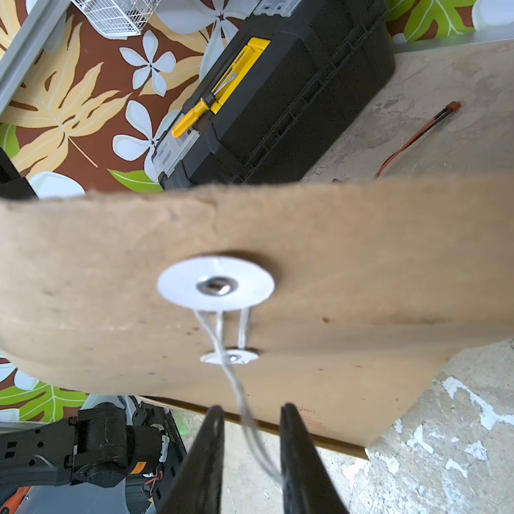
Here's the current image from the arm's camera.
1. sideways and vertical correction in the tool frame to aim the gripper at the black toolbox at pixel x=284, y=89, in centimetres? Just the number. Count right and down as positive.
[4.7, -10.3]
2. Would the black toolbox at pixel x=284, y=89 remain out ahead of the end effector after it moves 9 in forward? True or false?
True.
